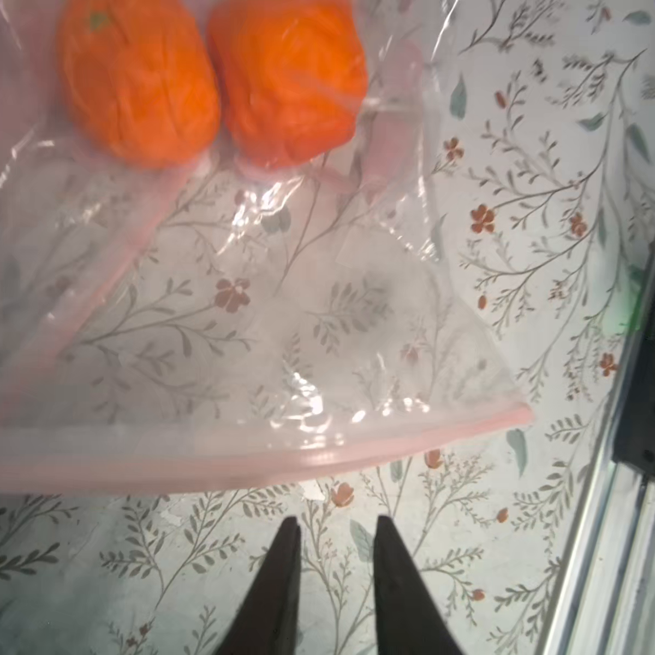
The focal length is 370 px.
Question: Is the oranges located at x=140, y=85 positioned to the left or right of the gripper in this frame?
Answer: Left.

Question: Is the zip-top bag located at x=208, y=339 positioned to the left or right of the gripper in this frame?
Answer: Left.

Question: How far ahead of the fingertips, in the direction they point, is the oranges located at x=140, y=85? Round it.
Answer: 10cm.

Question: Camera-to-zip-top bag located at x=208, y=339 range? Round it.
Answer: 19cm.

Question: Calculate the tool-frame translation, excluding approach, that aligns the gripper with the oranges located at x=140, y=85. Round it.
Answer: Left 7cm / up 10cm.

